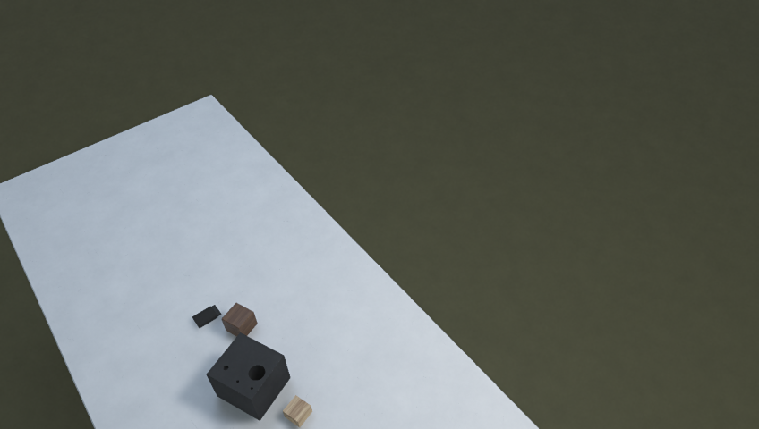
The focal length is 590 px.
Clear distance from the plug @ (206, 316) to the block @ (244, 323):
2.9 cm
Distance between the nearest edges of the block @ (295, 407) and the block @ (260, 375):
3.2 cm
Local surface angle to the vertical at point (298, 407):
90 degrees
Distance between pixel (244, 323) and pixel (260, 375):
11.3 cm
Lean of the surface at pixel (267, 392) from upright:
0 degrees
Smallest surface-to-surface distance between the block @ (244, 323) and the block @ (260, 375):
3.3 cm
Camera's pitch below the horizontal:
47 degrees
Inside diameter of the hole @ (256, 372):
2.7 cm
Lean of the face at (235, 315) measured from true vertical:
90 degrees
